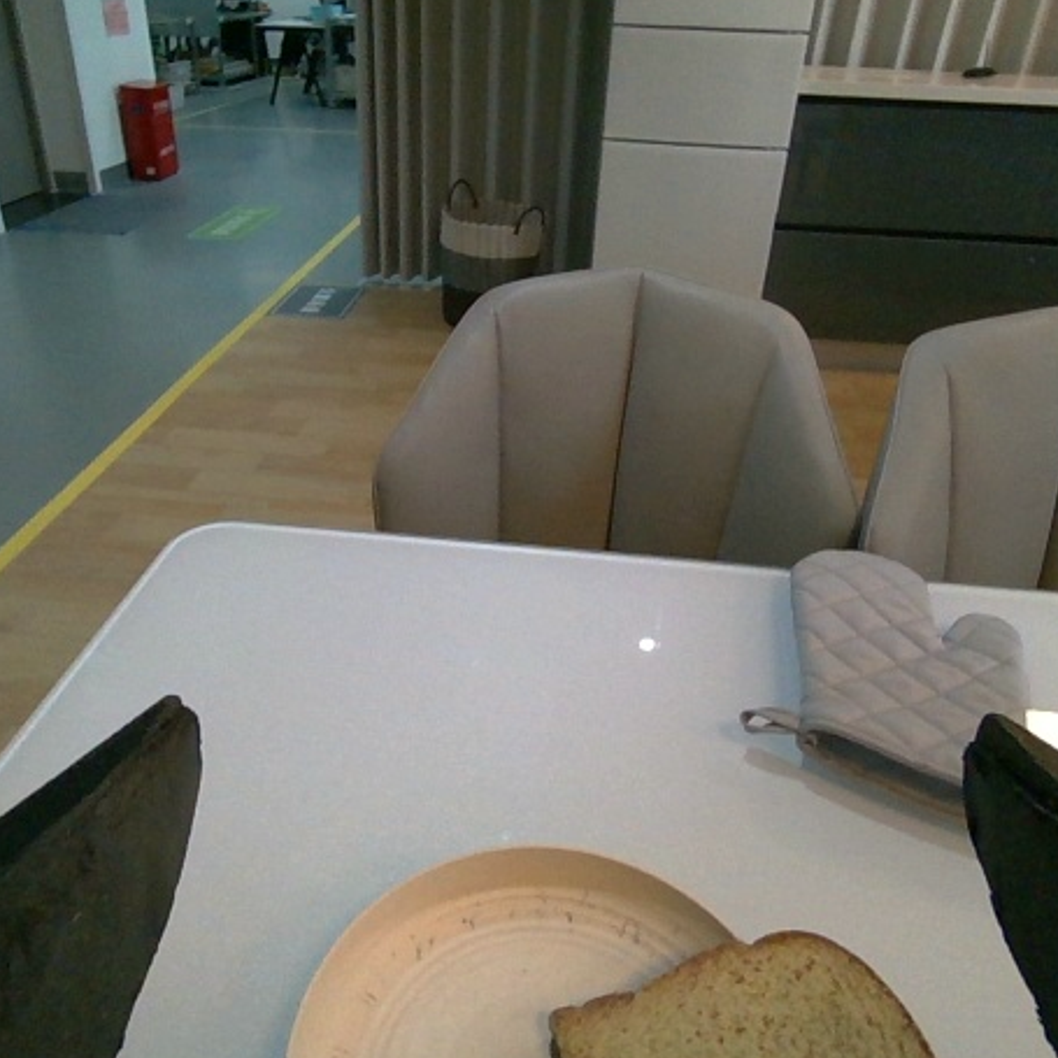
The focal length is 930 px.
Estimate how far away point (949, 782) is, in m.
0.530
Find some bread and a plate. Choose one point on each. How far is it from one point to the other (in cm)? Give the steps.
Bread: at (752, 1021), depth ~ 38.7 cm
Plate: at (449, 968), depth ~ 44.9 cm
Gap in the image plane ~ 13.0 cm
Depth gap = 44.9 - 38.7 = 6.2 cm
Total distance = sqrt(gap in the image plane**2 + depth gap**2) = sqrt(13.0**2 + 6.2**2) = 14.4 cm
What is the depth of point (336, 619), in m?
0.719
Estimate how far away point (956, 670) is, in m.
0.623
